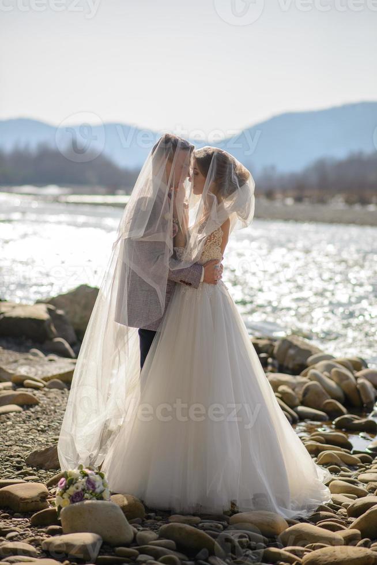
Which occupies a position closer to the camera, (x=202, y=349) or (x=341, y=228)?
(x=202, y=349)

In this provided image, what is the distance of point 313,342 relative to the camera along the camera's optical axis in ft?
39.0

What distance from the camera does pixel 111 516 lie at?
3.41 meters

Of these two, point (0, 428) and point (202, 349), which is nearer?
point (202, 349)

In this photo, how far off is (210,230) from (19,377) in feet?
11.7

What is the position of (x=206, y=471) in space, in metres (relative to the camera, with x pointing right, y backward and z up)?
(0.11, -3.95, -1.18)

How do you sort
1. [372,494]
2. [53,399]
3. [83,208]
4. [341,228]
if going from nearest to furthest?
[372,494], [53,399], [341,228], [83,208]

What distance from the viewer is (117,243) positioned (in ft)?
14.0

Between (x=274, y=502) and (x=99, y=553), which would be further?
(x=274, y=502)

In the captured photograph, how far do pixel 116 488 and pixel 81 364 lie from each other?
2.83 ft

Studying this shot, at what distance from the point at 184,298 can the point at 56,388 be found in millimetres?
3013

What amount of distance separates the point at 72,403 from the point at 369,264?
785 inches

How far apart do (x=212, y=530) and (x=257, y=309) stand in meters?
11.3

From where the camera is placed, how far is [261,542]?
360cm

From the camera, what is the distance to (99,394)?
4.35 meters

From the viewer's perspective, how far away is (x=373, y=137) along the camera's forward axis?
9.70 m

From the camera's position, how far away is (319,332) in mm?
12789

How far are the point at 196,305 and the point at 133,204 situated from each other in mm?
794

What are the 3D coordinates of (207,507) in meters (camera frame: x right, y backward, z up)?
(0.12, -3.91, -1.39)

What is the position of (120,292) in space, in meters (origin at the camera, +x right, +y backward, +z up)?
(-0.46, -4.27, -0.06)

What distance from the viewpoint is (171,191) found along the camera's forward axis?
420cm

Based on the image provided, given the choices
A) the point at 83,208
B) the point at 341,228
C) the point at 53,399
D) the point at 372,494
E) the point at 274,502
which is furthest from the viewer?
the point at 83,208

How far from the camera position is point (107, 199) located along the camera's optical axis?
7281 centimetres
